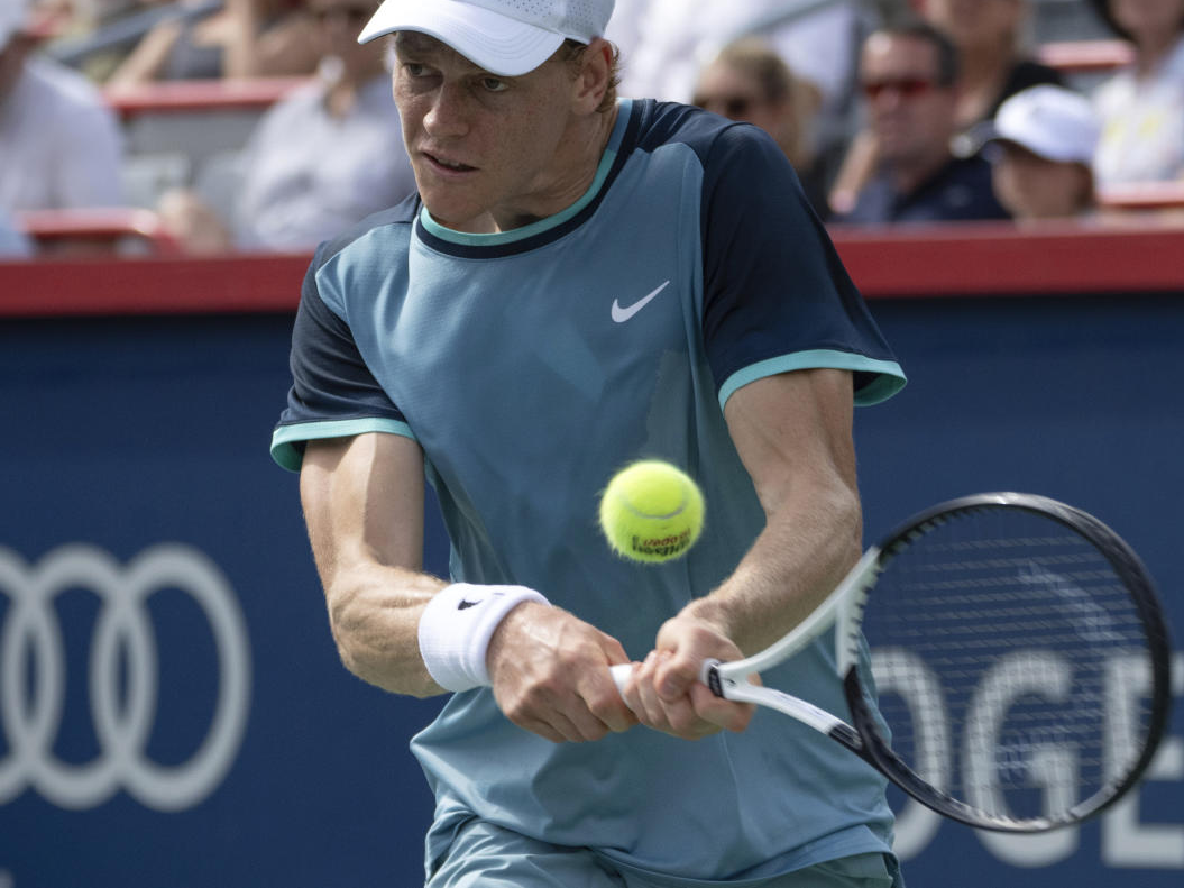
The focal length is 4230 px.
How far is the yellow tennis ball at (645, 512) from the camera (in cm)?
509.0
